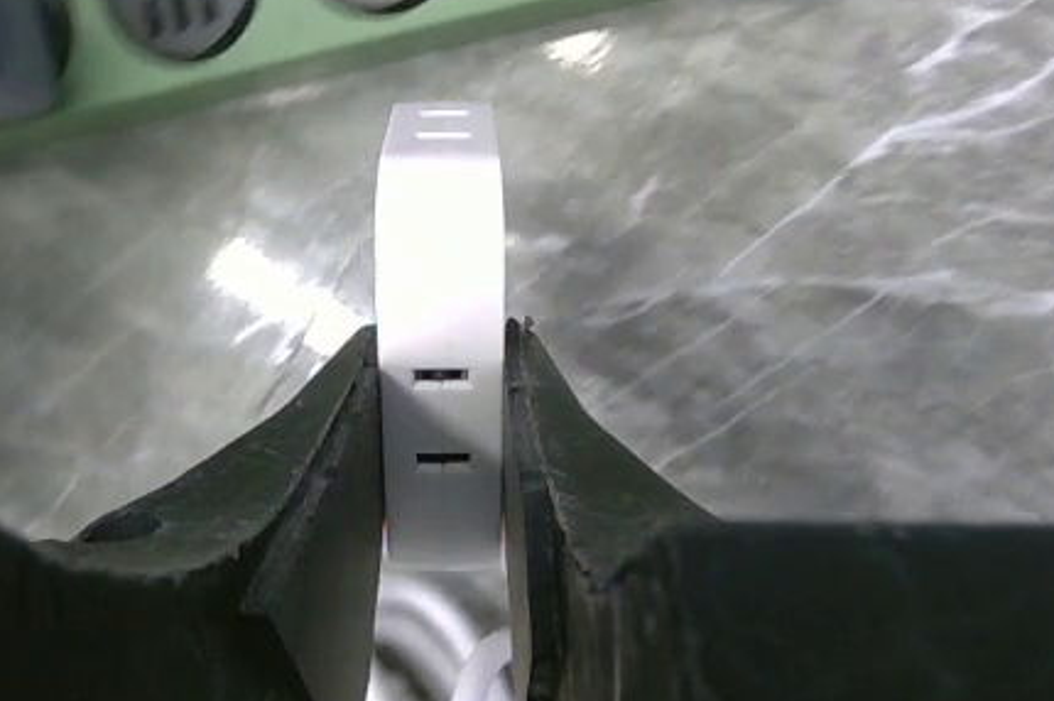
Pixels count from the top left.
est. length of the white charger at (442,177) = 7 centimeters.
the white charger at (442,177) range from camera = 12 centimeters.
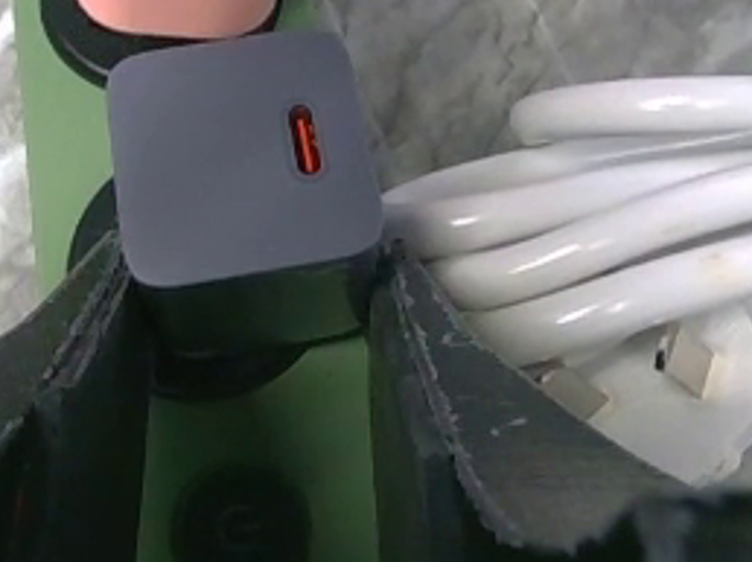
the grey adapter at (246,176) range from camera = 12 centimeters.
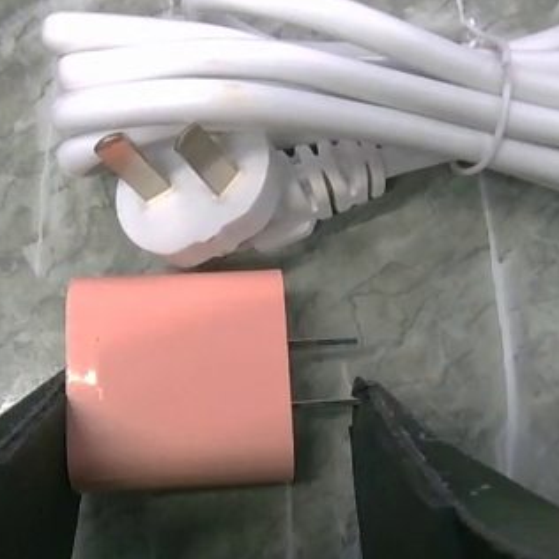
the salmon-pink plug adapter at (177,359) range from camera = 13 centimeters.
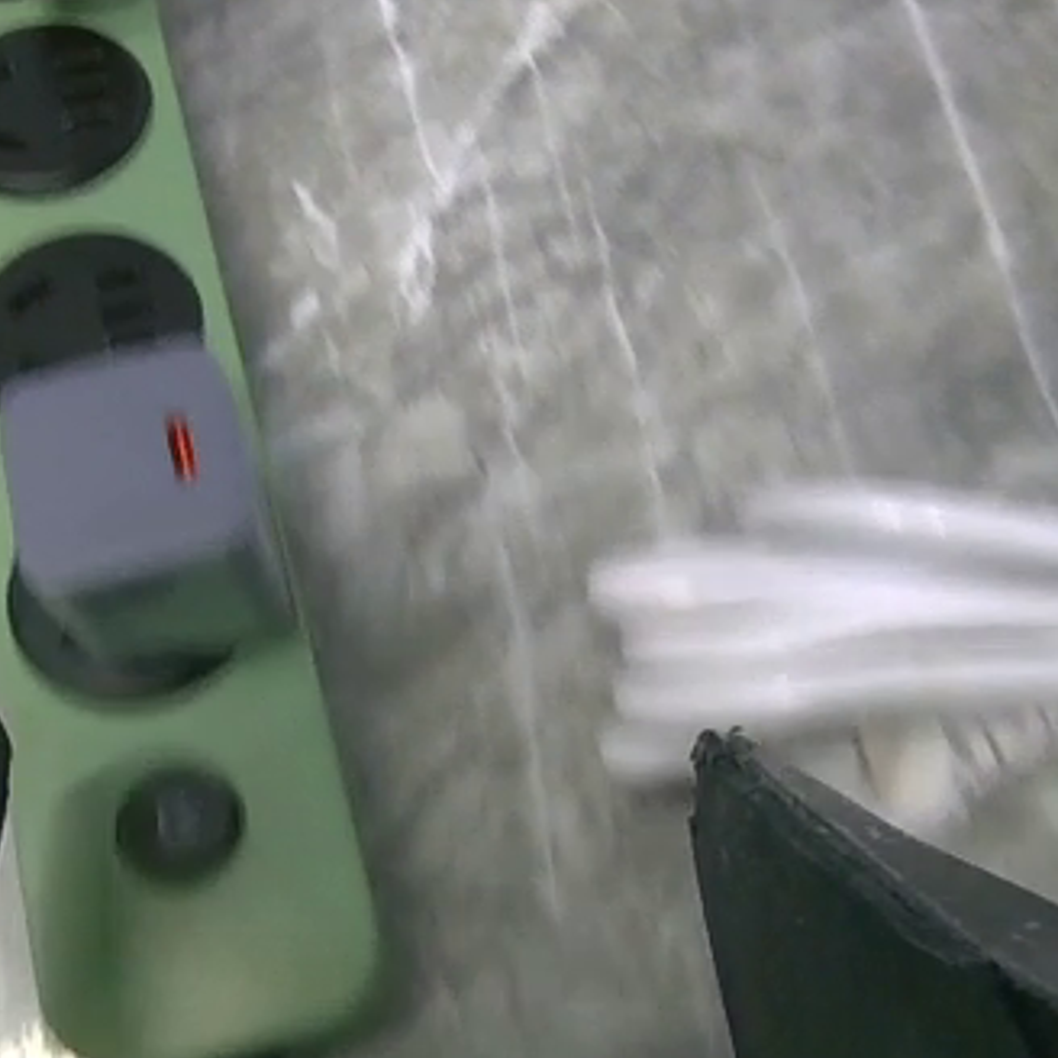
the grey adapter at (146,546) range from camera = 15 centimeters.
